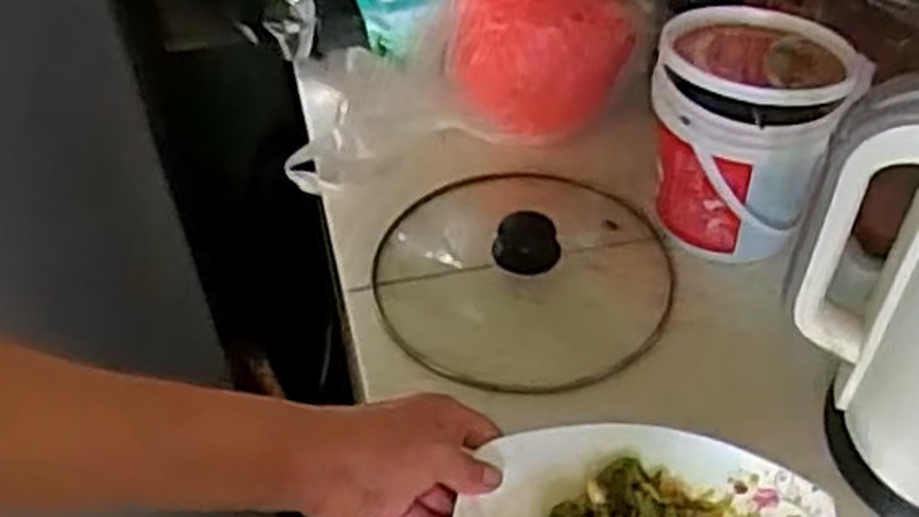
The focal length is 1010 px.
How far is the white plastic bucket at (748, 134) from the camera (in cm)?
68.0
